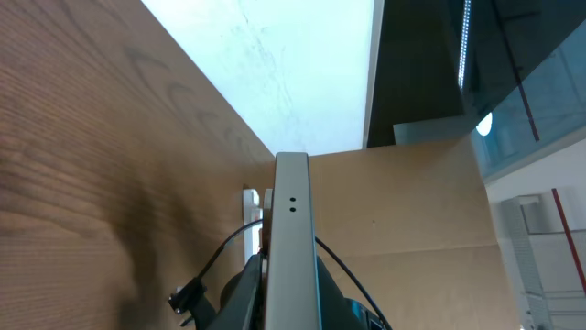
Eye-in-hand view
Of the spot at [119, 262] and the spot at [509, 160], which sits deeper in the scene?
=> the spot at [509, 160]
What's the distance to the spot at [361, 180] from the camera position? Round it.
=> 117 centimetres
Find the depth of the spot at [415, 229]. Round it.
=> 108 centimetres
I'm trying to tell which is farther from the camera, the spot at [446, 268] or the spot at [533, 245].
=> the spot at [533, 245]
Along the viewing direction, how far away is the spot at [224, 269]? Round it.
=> 64 centimetres
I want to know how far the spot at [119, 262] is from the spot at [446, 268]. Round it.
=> 101 centimetres
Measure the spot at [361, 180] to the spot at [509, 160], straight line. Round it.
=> 293 centimetres
